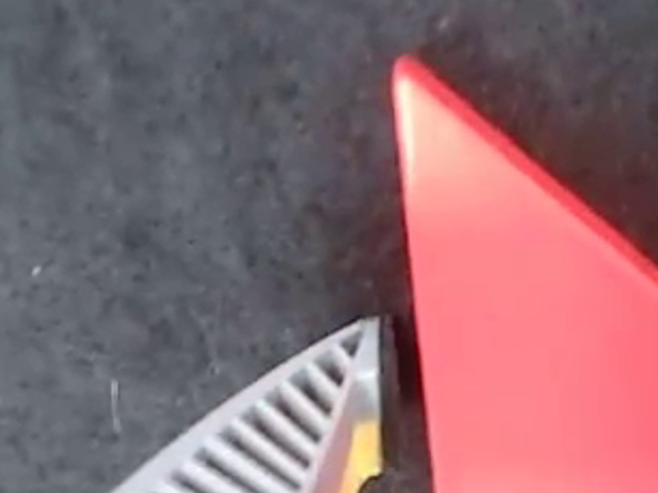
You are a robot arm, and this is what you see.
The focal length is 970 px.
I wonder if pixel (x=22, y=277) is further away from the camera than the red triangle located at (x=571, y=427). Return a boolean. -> True
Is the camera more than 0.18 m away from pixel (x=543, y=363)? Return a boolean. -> False
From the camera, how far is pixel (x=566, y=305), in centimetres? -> It's about 13.4 cm away.
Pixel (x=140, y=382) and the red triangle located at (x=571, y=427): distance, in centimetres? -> 7.0 cm
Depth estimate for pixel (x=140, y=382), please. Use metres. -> It's about 0.164 m away.
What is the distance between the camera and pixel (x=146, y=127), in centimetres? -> Close to 14.6 cm.
